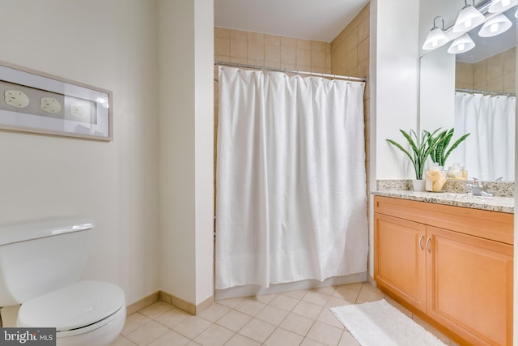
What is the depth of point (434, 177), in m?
1.866
